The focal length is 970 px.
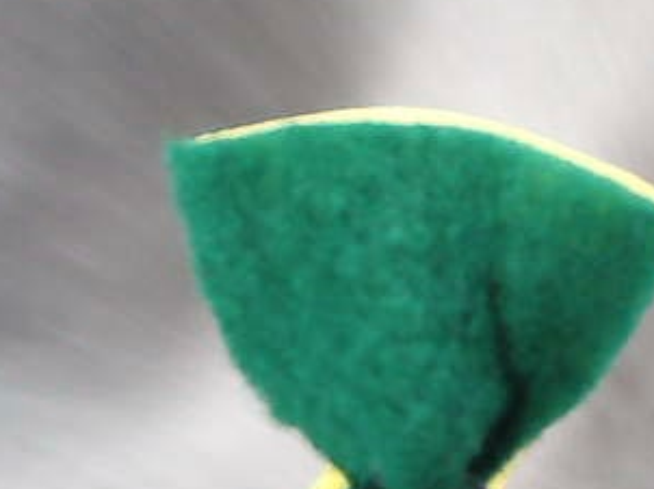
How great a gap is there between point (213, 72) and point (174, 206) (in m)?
0.04

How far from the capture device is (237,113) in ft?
0.90

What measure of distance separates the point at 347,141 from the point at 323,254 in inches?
0.60

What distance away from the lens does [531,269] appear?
0.13 m

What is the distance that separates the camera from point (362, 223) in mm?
128

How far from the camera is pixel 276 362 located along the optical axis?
0.13 m

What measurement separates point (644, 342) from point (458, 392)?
133 millimetres

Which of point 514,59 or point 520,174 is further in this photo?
point 514,59

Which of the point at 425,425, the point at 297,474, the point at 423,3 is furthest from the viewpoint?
the point at 423,3

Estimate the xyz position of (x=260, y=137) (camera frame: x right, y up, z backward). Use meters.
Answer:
(-0.009, 0.015, -0.137)

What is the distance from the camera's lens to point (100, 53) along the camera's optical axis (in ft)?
0.94

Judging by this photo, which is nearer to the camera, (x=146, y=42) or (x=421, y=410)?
(x=421, y=410)

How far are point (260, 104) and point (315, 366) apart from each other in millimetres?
157

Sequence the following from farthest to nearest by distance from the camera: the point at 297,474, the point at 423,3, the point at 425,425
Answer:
the point at 423,3 > the point at 297,474 > the point at 425,425

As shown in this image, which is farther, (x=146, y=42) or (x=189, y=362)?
(x=146, y=42)

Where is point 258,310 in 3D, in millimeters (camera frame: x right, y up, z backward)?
(-9, -9, -133)

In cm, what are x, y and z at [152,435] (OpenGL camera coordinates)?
(-4.6, -5.0, -25.9)

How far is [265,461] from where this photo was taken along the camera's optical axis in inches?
9.96

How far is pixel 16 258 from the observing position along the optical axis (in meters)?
0.28

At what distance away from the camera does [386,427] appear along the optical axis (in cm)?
12.1

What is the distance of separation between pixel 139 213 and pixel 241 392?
5.7 cm

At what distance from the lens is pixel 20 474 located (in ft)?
0.87

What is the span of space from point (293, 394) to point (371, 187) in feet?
0.10
